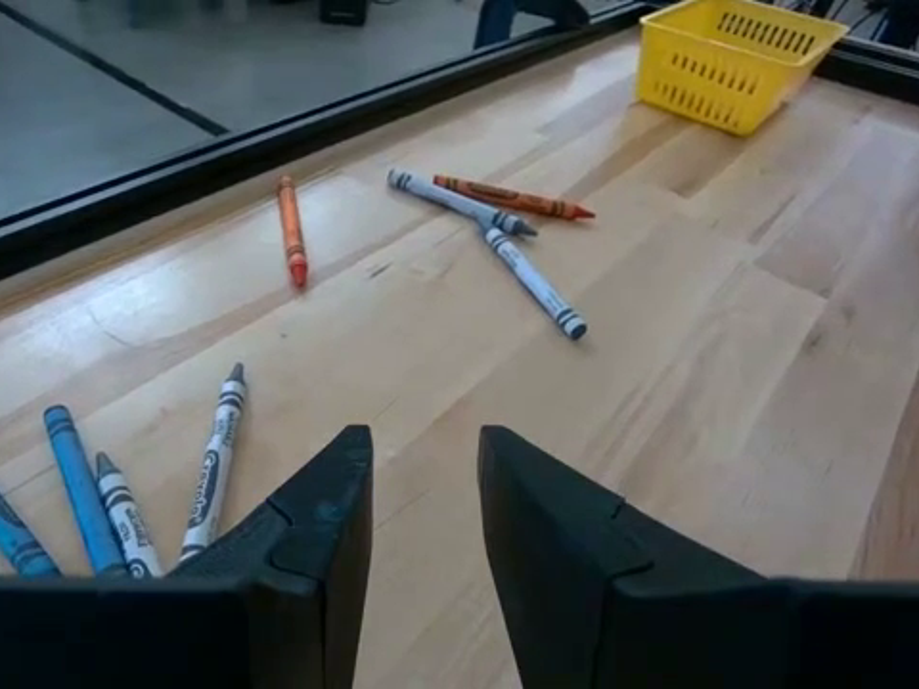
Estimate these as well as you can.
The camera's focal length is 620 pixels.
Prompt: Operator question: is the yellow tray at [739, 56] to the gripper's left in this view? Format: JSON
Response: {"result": false}

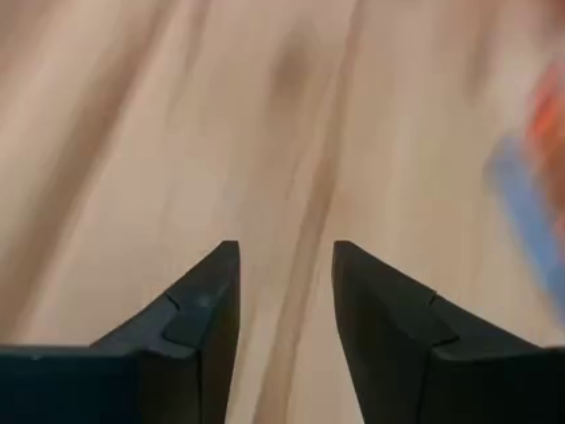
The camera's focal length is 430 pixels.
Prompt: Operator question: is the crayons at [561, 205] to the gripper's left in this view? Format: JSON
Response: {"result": false}

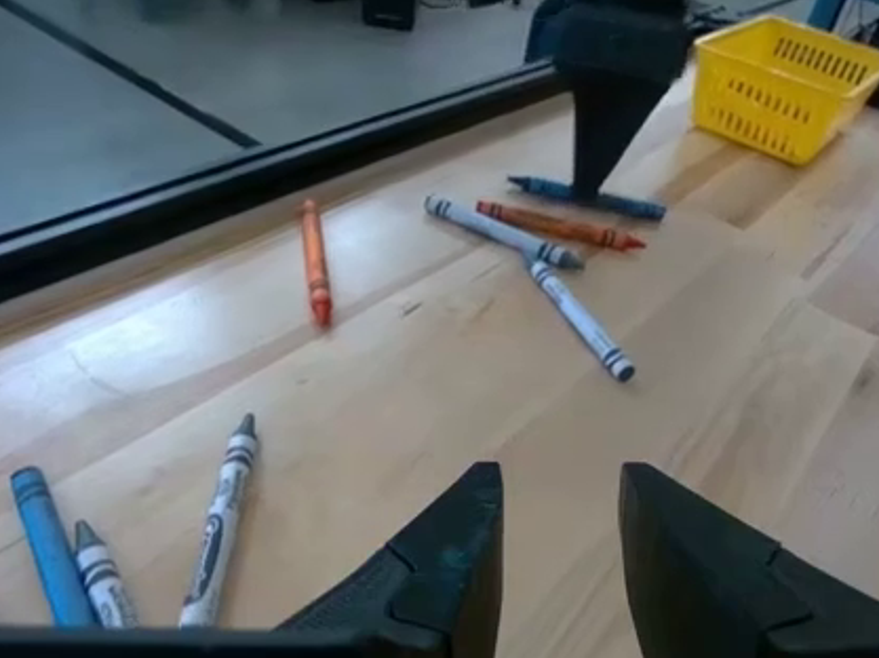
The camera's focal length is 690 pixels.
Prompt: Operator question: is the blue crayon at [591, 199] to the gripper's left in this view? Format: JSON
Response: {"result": false}

